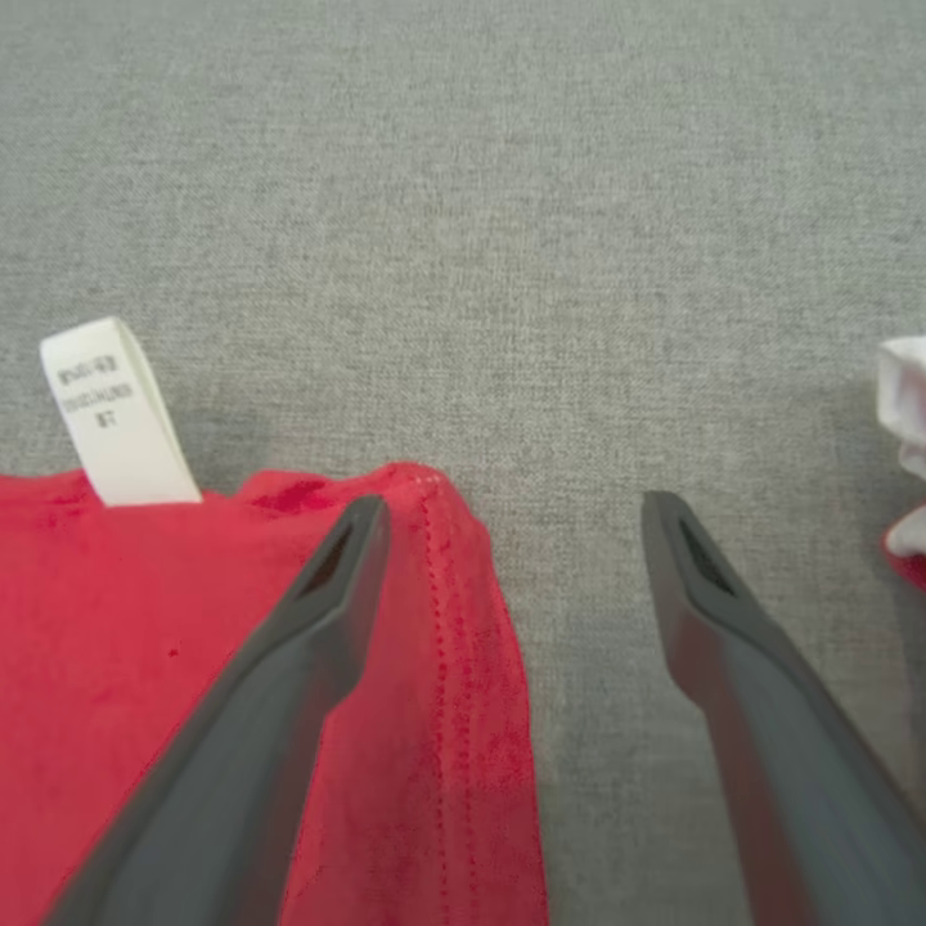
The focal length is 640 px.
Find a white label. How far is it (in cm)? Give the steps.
Position in the image: (109, 410)
Endpoints: (80, 325), (149, 503)
Apparent size = sqrt((149 - 80)^2 + (503 - 325)^2) = 191 px
Actual size: about 3.3 cm
Distance = focal length * actual size / apparent size = 640 * 3.3 / 191 = 11.1 cm
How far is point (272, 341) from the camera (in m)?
0.144
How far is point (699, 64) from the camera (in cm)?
17.5
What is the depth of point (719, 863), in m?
0.111
